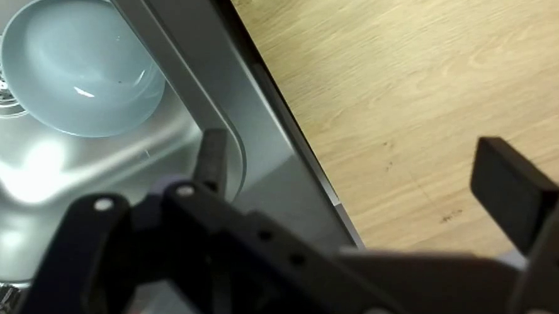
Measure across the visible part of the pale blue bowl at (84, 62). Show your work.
Physical size ~ 19.5 cm
Opposite edges: (28, 4), (125, 132)
Size in pixels = sqrt((125 - 28)**2 + (132 - 4)**2) = 161 px
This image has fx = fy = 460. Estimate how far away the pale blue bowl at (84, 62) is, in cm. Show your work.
Distance from the camera = focal length * physical size / size in pixels = 460 * 19.5 / 161 = 55.7 cm
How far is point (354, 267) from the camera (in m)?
0.095
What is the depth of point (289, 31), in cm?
49.5
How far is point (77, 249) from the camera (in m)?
0.094
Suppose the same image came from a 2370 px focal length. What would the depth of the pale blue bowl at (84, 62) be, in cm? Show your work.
Distance from the camera = focal length * physical size / size in pixels = 2370 * 19.5 / 161 = 287.0 cm
